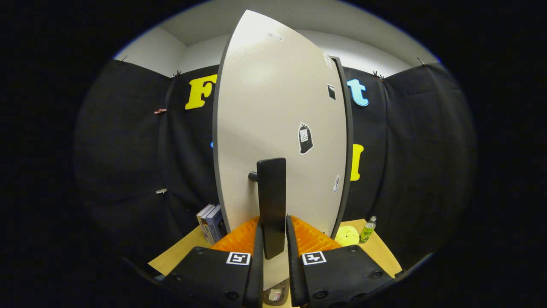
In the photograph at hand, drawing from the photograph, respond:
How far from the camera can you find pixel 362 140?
87.4 centimetres

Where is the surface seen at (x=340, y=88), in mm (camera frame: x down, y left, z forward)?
(-229, -180, 318)

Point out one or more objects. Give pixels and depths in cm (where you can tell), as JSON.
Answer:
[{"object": "dark edge strip", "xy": [348, 145], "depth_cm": 34.6}, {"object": "tan tabletop", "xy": [175, 256]}, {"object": "white shoe cabinet door", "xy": [273, 107]}, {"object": "green bottle", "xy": [367, 229], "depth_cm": 50.2}]

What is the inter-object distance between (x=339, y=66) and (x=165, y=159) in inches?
48.59

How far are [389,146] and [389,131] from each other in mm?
146

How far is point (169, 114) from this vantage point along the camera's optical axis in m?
0.823

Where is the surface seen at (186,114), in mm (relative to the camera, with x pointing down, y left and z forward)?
(-383, 671, 841)

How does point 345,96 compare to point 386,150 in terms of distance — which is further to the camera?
point 386,150

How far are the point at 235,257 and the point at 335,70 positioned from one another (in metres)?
0.477

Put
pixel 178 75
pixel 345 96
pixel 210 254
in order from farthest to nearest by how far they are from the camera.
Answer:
1. pixel 178 75
2. pixel 345 96
3. pixel 210 254

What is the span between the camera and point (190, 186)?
0.904 m

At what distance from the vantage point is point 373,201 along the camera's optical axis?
93.7 cm

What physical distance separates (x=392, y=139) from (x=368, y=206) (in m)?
0.661

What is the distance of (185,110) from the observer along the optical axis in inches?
32.95

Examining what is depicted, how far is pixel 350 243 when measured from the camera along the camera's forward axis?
0.489m

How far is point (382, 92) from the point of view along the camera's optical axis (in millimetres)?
787

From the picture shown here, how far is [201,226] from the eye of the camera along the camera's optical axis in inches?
21.55

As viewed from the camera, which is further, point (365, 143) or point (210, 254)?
point (365, 143)
